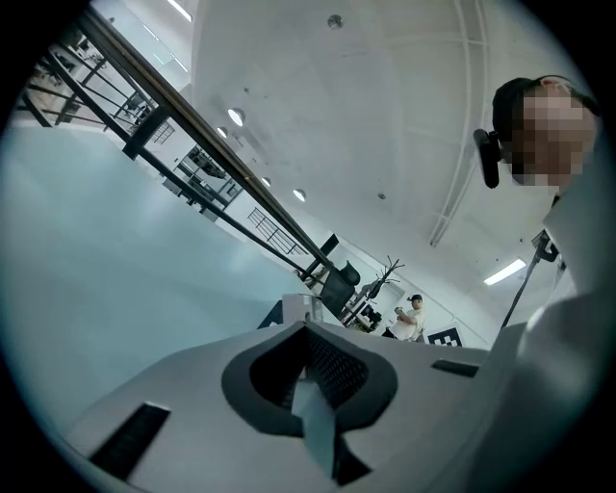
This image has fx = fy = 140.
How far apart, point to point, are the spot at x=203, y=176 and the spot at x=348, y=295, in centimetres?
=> The distance is about 759.1 cm.
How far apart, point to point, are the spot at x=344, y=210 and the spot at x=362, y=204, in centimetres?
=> The distance is about 74.8 cm.
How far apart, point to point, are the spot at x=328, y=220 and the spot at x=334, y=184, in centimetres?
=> The distance is about 153.7 cm.
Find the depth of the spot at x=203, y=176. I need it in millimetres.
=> Close to 5518 mm.
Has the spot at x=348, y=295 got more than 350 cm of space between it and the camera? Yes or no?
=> no
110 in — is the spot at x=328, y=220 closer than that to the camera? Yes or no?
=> no
